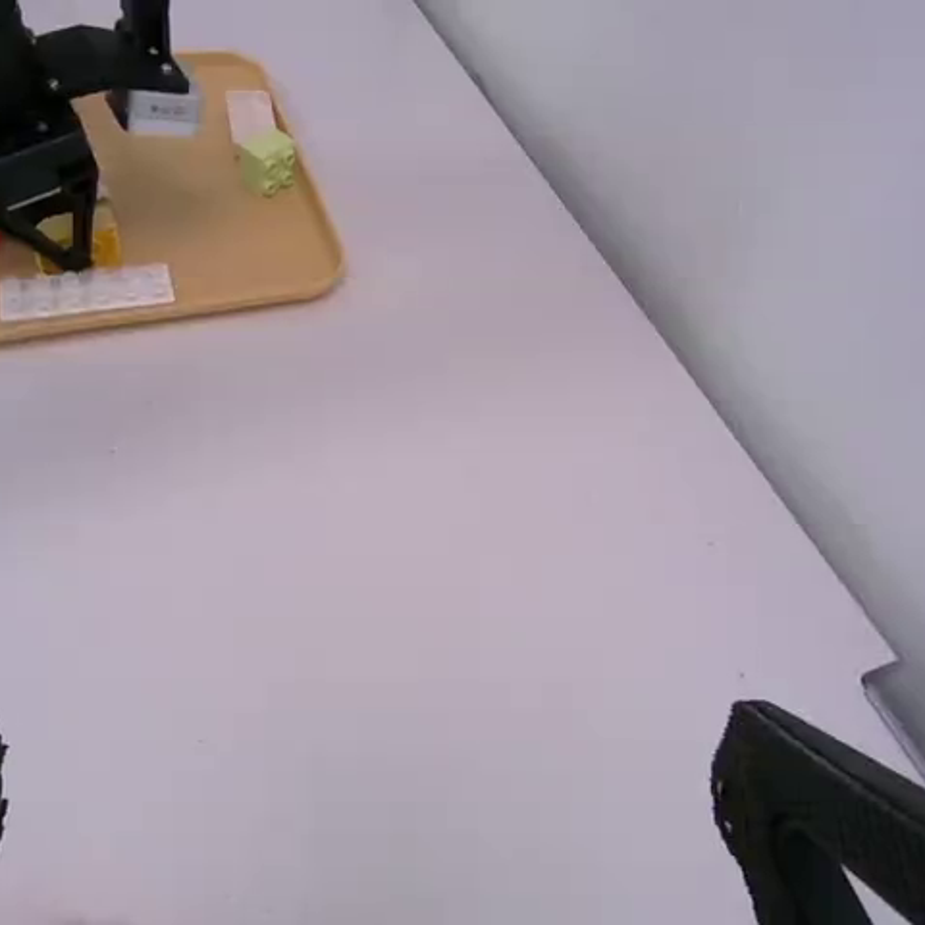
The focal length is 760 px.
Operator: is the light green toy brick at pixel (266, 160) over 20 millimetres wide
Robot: yes
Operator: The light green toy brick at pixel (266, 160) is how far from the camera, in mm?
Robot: From the look of it, the light green toy brick at pixel (266, 160) is 490 millimetres from the camera.
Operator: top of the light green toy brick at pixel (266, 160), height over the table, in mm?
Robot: Measured up from the table, the highest point of the light green toy brick at pixel (266, 160) is at 34 millimetres.
